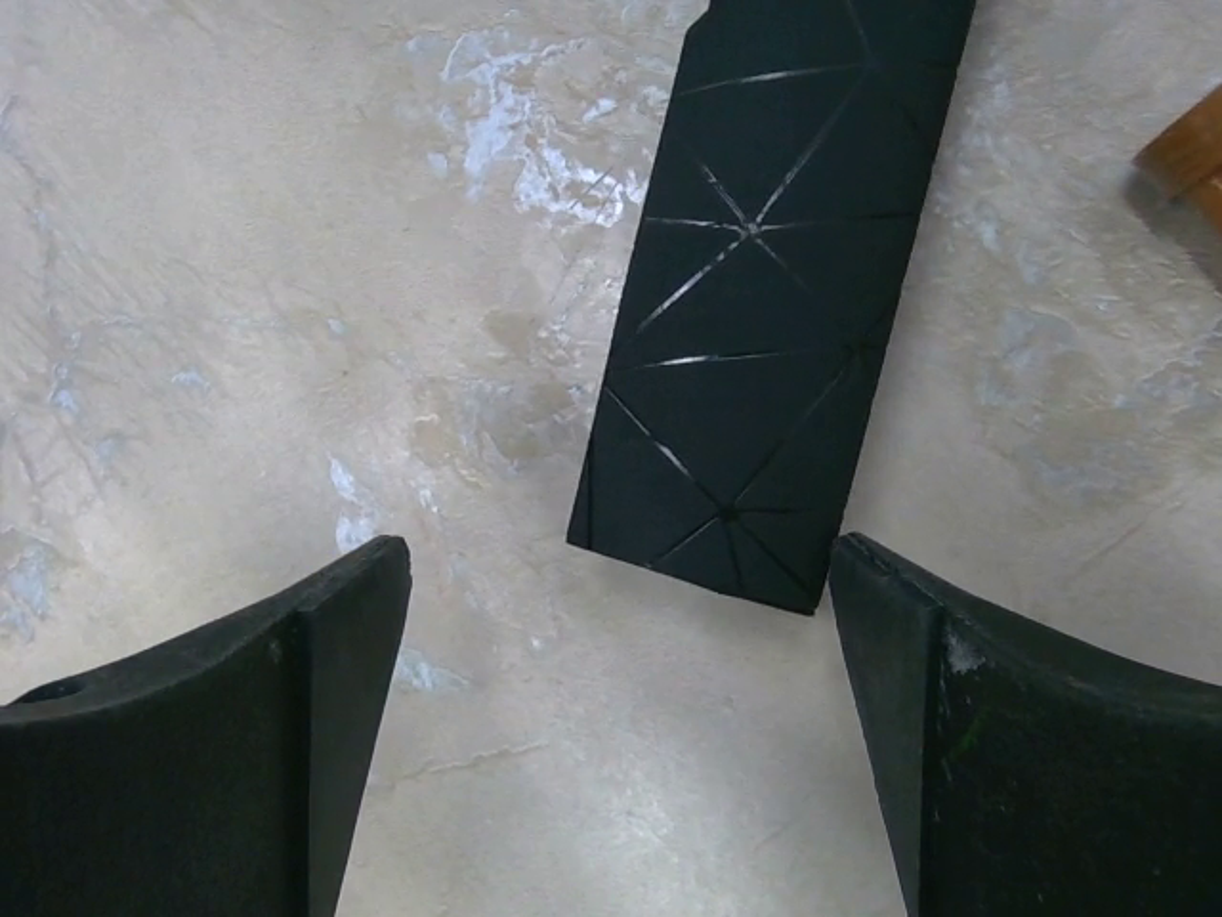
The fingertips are 41 mm off the floor.
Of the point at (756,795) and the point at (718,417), the point at (718,417) is higher.
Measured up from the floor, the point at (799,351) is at 36 mm.
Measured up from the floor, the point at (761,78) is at 37 mm.
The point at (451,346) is 0 mm above the floor.
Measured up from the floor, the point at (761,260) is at 37 mm.
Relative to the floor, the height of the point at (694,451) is 38 mm.
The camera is 186 mm above the floor.
